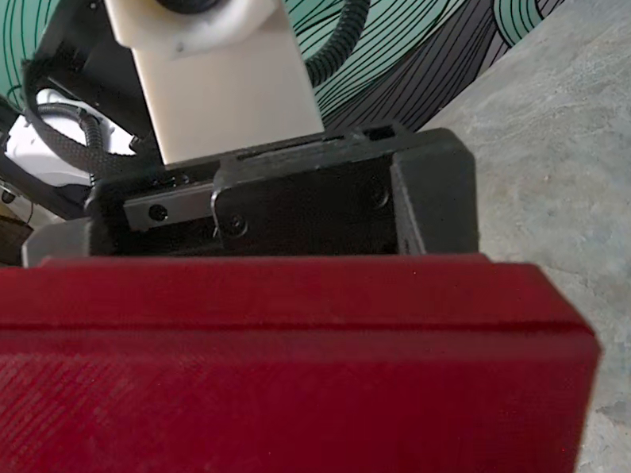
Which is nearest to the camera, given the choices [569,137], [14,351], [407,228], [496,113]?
[14,351]

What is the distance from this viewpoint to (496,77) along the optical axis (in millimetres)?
631

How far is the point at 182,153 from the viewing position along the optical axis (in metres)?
0.163

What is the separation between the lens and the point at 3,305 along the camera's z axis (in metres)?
0.060

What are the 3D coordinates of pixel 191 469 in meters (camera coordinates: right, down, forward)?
(-0.015, 0.025, 0.062)

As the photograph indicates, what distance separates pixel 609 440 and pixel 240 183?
33.3 centimetres

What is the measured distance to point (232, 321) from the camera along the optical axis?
61mm

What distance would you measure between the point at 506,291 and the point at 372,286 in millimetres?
16

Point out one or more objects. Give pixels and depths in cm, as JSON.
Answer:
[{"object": "box", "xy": [257, 455], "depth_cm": 6.2}]

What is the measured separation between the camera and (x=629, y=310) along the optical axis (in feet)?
1.317

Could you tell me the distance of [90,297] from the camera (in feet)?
0.206

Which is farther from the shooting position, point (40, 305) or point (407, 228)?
point (407, 228)

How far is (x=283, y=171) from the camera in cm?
14.9

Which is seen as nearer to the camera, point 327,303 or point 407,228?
point 327,303

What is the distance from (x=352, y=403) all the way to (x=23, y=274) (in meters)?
0.044

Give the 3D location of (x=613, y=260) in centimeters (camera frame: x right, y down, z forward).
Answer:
(21.9, 1.6, 42.7)

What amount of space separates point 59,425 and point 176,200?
10.7cm

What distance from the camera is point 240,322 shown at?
0.061 meters
